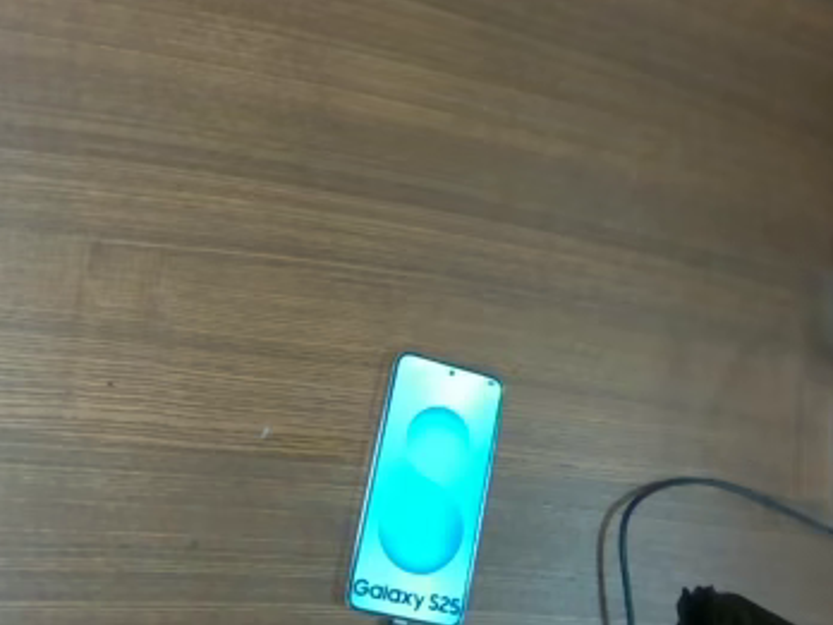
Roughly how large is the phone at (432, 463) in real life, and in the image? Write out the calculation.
Physical size ≈ 14.4 cm
Opposite edges: (402, 617), (452, 365)
Apparent size = √((452 − 402)² + (617 − 365)²) = 257 px
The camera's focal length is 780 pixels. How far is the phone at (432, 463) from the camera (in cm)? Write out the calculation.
Distance from the camera = focal length × physical size / apparent size = 780 × 14.4 / 257 = 43.7 cm
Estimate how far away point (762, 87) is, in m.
0.572
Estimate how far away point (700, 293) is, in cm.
52.7
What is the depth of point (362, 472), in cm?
43.8
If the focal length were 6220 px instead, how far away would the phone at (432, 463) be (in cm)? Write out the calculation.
Distance from the camera = focal length × physical size / apparent size = 6220 × 14.4 / 257 = 348.5 cm
